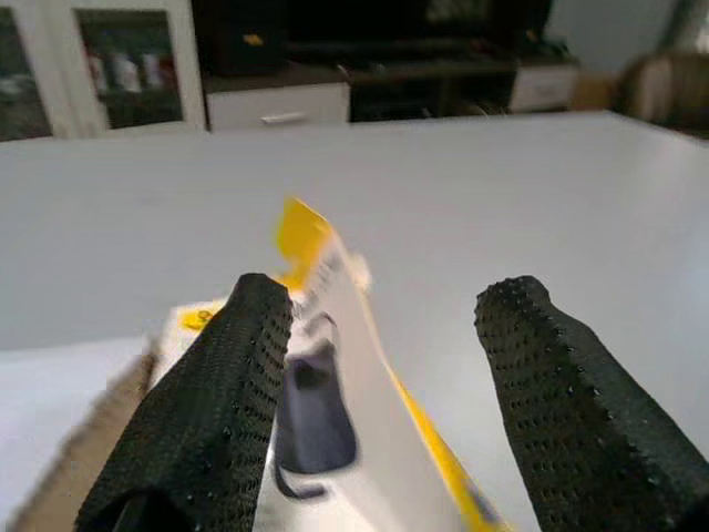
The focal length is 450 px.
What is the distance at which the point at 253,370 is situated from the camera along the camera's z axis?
0.235 ft

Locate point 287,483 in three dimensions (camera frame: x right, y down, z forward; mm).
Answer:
(-23, 77, 156)

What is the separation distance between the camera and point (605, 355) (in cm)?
7.3

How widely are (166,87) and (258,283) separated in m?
1.299

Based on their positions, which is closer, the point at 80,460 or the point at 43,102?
the point at 80,460

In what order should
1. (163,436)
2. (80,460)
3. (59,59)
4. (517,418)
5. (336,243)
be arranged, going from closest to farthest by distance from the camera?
1. (163,436)
2. (517,418)
3. (80,460)
4. (336,243)
5. (59,59)

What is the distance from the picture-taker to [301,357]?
194 millimetres

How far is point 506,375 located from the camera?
9.3 centimetres

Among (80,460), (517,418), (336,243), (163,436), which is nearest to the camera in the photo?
(163,436)

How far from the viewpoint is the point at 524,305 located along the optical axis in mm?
89

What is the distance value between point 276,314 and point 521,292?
5.1 cm

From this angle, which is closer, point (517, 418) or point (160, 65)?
point (517, 418)

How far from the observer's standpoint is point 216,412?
0.062 m

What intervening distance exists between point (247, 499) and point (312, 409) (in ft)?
0.341

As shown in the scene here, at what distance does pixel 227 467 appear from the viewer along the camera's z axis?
0.206 ft

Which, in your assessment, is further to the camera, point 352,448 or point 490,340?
point 352,448

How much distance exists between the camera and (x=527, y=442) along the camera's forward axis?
8.1 cm

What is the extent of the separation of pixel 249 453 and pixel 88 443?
0.114 metres

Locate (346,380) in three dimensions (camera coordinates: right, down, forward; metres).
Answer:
(-0.003, 0.046, 0.175)

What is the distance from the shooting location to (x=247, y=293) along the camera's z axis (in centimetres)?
9.0

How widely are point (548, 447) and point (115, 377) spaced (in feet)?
0.560

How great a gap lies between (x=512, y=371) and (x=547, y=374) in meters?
0.015

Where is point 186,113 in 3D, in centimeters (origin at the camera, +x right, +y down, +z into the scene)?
(-46.2, -41.0, 123.2)
